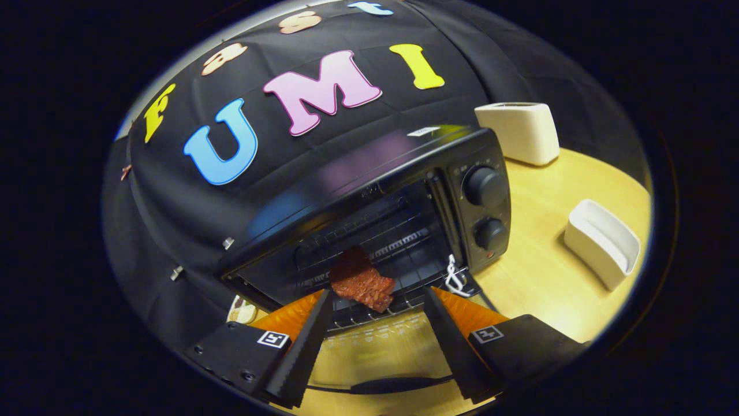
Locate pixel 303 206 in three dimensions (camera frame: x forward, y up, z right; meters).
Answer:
(0.150, 0.009, -0.059)

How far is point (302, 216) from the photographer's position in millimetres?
131

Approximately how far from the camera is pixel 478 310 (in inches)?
3.67

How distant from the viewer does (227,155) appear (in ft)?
1.637

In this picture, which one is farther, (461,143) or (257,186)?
(257,186)

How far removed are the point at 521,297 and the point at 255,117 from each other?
849 millimetres

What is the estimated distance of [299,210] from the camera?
0.490ft

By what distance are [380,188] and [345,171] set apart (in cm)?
7.6

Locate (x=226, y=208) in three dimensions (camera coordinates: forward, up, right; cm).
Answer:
(56.4, 3.0, -57.0)

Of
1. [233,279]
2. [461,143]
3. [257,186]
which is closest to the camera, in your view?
[461,143]

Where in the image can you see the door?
(376, 340)

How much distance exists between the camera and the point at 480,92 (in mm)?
610

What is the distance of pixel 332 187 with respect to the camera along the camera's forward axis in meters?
0.158

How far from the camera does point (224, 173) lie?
521 mm

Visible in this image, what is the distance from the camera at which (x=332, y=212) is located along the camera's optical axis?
129 mm

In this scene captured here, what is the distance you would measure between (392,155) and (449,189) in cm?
5.9

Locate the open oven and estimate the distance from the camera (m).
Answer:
(369, 191), 0.125 m

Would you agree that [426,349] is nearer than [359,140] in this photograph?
Yes

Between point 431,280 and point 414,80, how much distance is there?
781 mm

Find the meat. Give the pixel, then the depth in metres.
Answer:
(362,282), 0.184 metres
